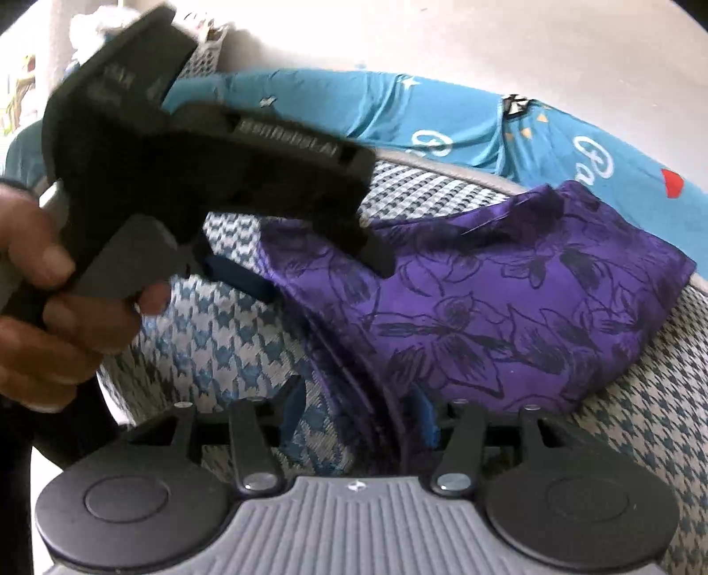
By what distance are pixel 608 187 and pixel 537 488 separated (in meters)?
0.598

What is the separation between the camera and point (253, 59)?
72.3 cm

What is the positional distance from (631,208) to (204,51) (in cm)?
110.3

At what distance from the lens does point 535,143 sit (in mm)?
468

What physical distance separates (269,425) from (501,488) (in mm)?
61

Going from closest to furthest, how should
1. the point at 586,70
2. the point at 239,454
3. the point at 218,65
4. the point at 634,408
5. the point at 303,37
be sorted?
the point at 239,454 → the point at 634,408 → the point at 586,70 → the point at 303,37 → the point at 218,65

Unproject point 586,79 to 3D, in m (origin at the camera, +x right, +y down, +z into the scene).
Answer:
(0.444, -0.445, 0.411)

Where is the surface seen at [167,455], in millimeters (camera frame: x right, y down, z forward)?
(-42, 33, 59)

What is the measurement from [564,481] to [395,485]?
1.39 inches

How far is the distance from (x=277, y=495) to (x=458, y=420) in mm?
52

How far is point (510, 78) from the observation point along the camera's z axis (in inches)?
19.49

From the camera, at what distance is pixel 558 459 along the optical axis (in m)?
0.057

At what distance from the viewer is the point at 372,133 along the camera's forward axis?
603 mm

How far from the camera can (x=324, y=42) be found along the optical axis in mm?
621

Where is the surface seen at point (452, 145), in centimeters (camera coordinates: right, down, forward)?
(17.2, -29.8, 54.2)

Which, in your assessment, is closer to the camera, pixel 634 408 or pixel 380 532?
pixel 380 532

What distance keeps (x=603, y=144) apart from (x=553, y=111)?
0.109 metres

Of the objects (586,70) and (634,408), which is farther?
(586,70)

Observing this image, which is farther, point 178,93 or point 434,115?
point 178,93

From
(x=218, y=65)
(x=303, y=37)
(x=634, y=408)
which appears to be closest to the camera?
(x=634, y=408)

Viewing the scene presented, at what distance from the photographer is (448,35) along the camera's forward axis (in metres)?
0.498

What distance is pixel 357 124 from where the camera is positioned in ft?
2.007

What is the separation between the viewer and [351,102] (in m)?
0.603
